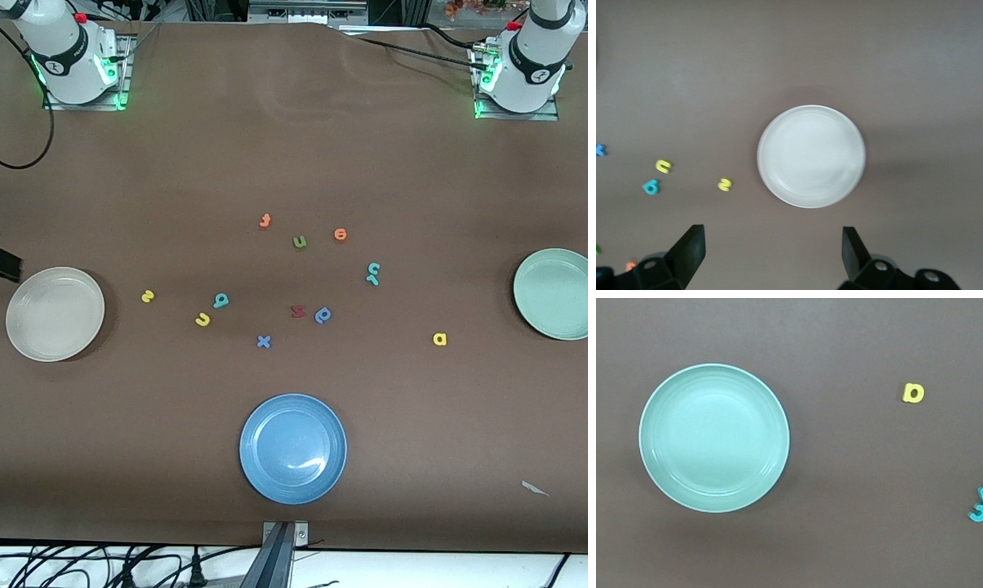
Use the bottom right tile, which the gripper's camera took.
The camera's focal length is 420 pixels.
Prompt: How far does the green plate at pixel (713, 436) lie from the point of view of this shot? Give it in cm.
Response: about 55.6 centimeters

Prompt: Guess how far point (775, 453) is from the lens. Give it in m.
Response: about 0.560 meters

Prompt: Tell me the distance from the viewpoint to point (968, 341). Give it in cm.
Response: about 57.5 centimeters

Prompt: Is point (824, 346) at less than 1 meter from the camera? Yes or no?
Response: yes

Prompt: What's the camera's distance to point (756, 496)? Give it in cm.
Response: about 55.7 centimeters

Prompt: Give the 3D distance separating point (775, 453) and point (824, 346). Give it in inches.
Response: about 6.0 inches

